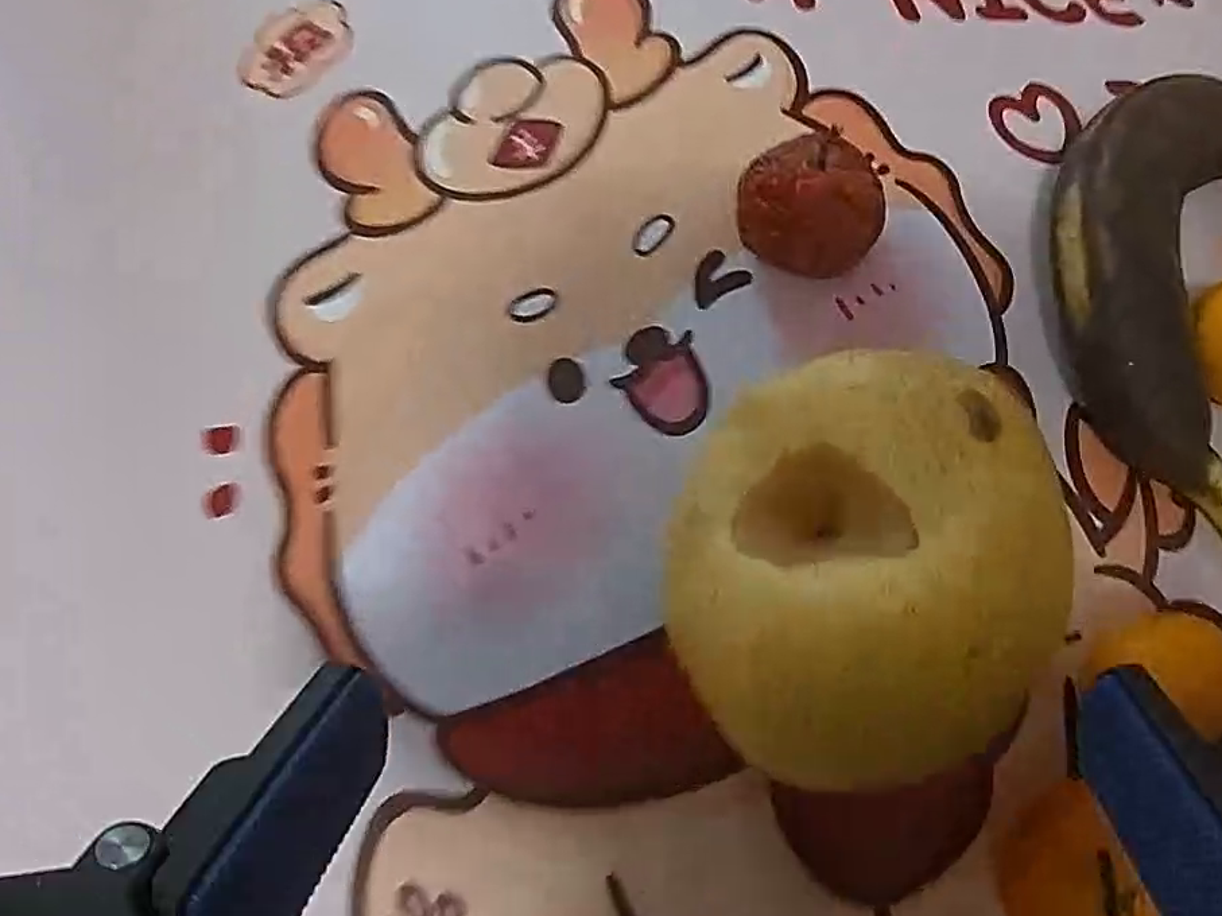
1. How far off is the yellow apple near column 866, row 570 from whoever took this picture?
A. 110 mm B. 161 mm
A
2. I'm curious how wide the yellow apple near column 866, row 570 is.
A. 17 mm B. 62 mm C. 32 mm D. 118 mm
B
